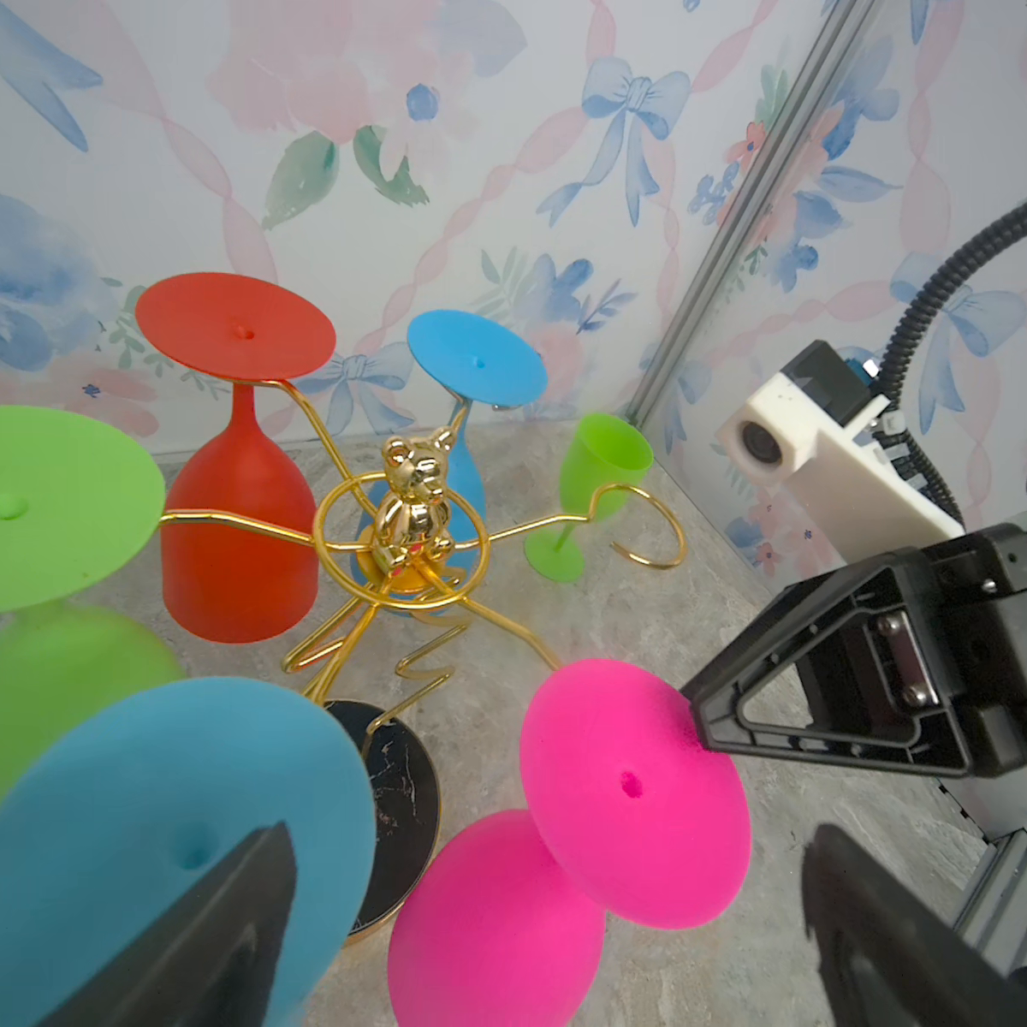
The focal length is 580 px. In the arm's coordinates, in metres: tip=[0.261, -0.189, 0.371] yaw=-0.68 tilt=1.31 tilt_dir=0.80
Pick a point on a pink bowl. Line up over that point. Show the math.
Pink bowl: at (637, 800)
Going straight down, the gripper lands at: (404, 1011)
Gap right in the image ≈ 0.050 m
Gap up in the image ≈ 0.039 m
Image right, in the arm's axes = (cos(yaw), sin(yaw)) = (cos(-0.68), sin(-0.68)) = (0.778, -0.629)
Image up, in the arm's axes = (-sin(yaw), cos(yaw)) = (0.629, 0.778)
Move = gap right × image right + gap up × image up = 0.050 × (0.778, -0.629) + 0.039 × (0.629, 0.778) = (0.063, -0.001) m
New position = tip + move = (0.261, -0.189) + (0.063, -0.001) = (0.324, -0.190) m
Distance to move = √(0.063² + (-0.001)²) = 0.063 m
Lined up already (within 0.02 m)? 0.063 ≥ 0.02, so no
